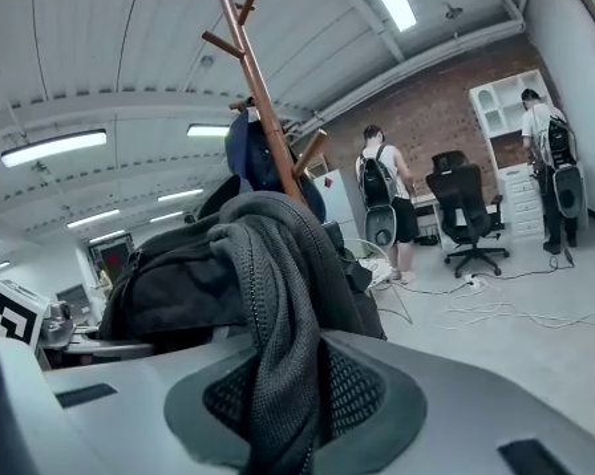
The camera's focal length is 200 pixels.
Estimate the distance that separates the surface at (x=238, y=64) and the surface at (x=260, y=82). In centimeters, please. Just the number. 226.8
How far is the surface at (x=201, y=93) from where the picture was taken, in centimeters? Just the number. 202.0
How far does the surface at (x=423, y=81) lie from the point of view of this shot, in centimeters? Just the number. 216.0
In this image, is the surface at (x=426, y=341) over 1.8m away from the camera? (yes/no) No.
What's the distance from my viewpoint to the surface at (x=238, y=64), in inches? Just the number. 69.9
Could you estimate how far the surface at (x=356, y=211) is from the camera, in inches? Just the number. 121.2
